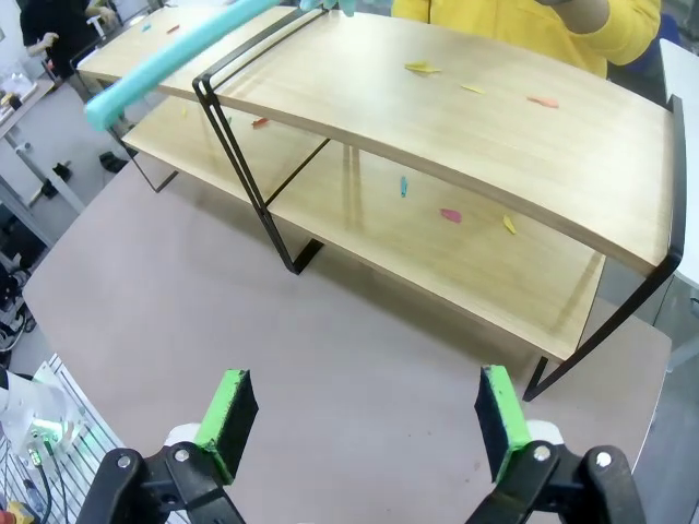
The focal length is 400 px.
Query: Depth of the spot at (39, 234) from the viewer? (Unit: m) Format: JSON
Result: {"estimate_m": 1.757}
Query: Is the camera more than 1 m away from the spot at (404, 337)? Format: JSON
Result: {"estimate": false}
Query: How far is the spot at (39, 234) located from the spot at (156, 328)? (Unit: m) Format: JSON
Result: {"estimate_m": 1.852}
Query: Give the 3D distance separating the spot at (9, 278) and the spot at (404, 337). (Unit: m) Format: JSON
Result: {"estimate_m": 2.311}
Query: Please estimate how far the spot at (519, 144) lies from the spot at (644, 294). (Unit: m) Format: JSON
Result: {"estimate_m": 0.134}
